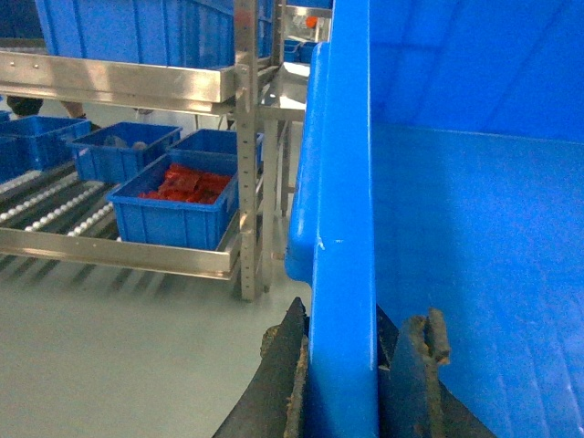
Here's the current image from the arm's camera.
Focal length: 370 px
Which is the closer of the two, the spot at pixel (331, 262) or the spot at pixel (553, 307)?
spot at pixel (331, 262)
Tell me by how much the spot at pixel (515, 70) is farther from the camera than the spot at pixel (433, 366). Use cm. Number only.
19.2
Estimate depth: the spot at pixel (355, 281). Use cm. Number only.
8.4
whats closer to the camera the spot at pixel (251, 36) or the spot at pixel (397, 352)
spot at pixel (397, 352)
